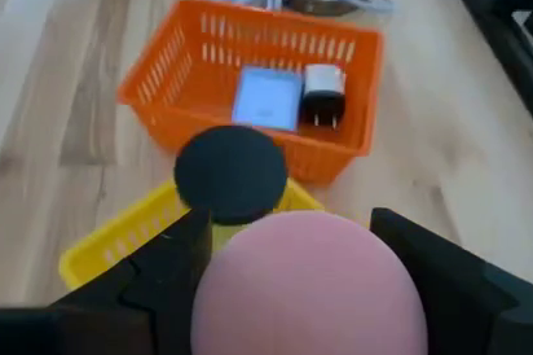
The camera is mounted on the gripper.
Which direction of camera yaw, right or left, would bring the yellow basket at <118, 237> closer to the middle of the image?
left

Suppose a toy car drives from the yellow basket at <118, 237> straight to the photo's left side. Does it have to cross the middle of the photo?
no

